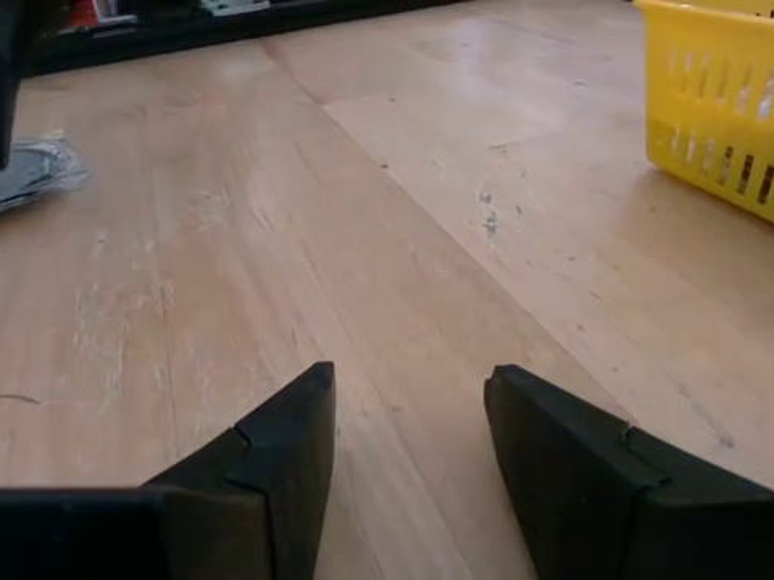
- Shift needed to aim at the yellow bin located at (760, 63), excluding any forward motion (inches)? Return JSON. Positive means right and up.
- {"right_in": 3.9, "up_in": 2.5}
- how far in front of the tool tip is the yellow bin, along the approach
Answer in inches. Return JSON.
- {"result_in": 2.3}
